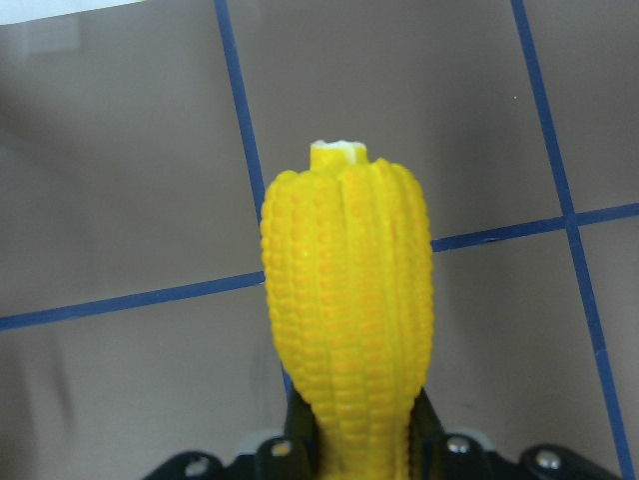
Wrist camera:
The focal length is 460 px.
Operator: How far off is the surface at (557,98) from whoever took this picture? Roughly is fine. Answer in a sentence.
Robot: The surface at (557,98) lies at roughly 14 in from the camera.
Operator: Compute the norm of the vector from the surface at (254,214) to the surface at (218,134). Roughly is fine. Reply in plain English.
Robot: Straight-line distance, the surface at (254,214) to the surface at (218,134): 3 in.
Operator: Nearer to camera: the surface at (369,350), or the surface at (104,108)? Answer in a sentence.
Robot: Checking the surface at (369,350) against the surface at (104,108), the one with less depth is the surface at (369,350).
Operator: Depth estimate for the surface at (254,214), please. Roughly is fine. Answer in a sentence.
Robot: The camera is separated from the surface at (254,214) by 14 in.
Operator: Is the surface at (218,134) out past 6 in from the camera?
Robot: yes
Operator: what is distance of the surface at (164,340) to the camera
Roughly is fine. Answer in a sentence.
Robot: The scene depth at the surface at (164,340) is 14 in.
Operator: What depth would a depth sensor at the camera report for the surface at (551,96)? Roughly is fine. Answer in a sentence.
Robot: The z-distance from the camera to the surface at (551,96) is 14 in.
